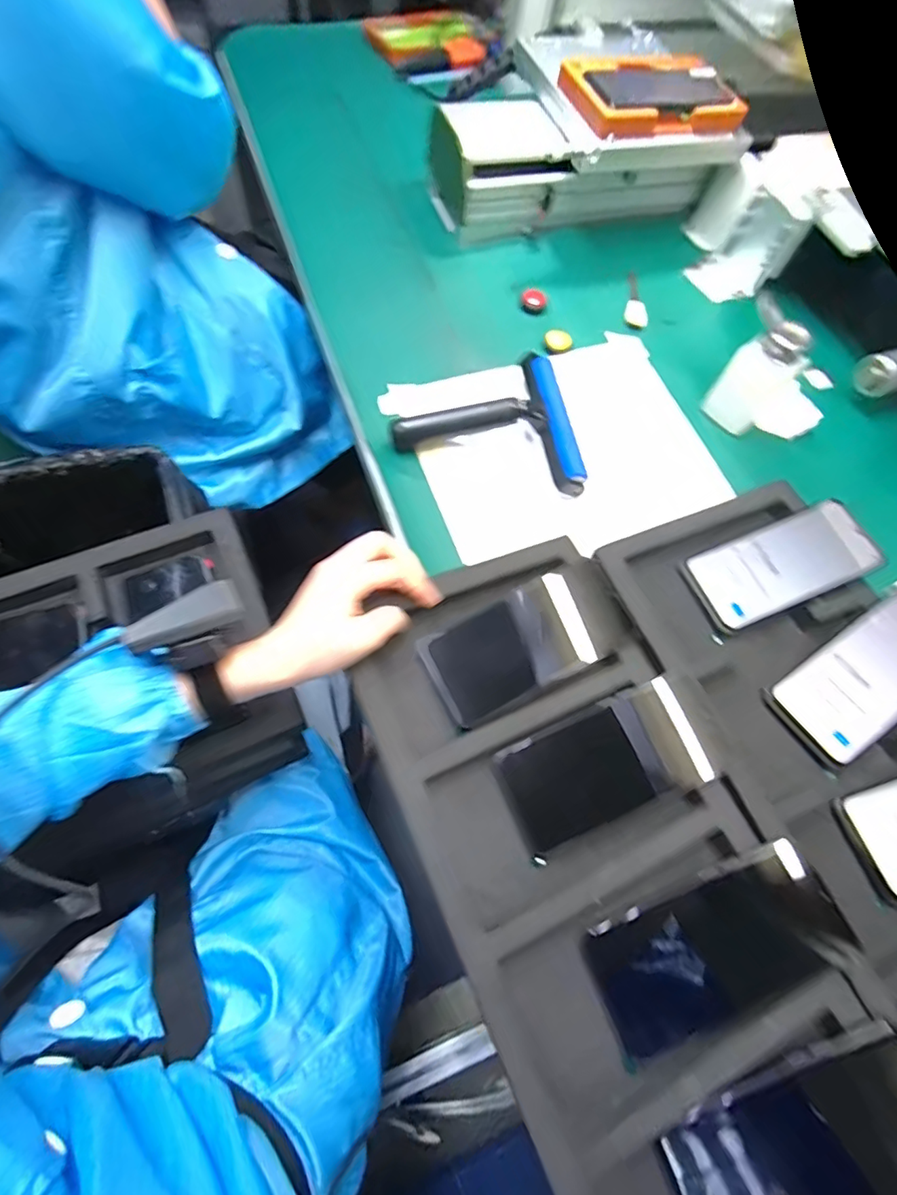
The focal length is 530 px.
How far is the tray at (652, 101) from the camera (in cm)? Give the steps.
Edges: (567, 100), (737, 93)
Actual size parallel to the image plane ≈ 19.0 cm
Size in the image = √((737 - 567)² + (100 - 93)²) = 170 px
Distance = focal length · actual size / size in the image = 530 · 19.0 / 170 = 59.2 cm
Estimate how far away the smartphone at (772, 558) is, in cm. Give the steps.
Edges: (700, 601), (864, 530)
Actual size parallel to the image plane ≈ 15.8 cm
Size in the image = √((864 - 700)² + (601 - 530)²) = 179 px
Distance = focal length · actual size / size in the image = 530 · 15.8 / 179 = 46.8 cm
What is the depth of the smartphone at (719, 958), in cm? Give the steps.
Edges: (611, 1020), (840, 915)
Actual size parallel to the image plane ≈ 16.1 cm
Size in the image = √((840 - 611)² + (1020 - 915)²) = 252 px
Distance = focal length · actual size / size in the image = 530 · 16.1 / 252 = 33.9 cm
